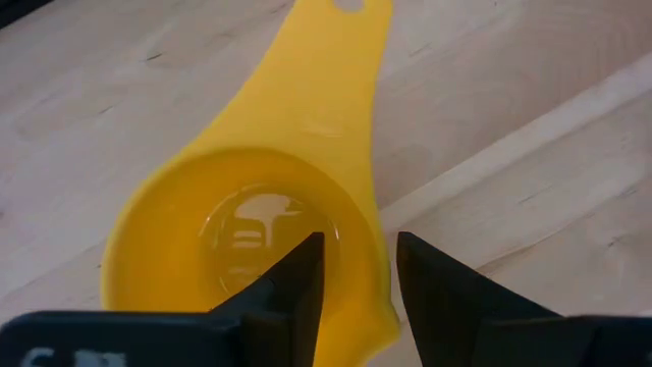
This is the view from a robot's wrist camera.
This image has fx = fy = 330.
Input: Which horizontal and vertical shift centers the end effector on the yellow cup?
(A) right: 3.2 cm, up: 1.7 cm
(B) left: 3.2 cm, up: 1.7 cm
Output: (B) left: 3.2 cm, up: 1.7 cm
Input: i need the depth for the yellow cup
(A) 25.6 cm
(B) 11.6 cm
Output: (B) 11.6 cm
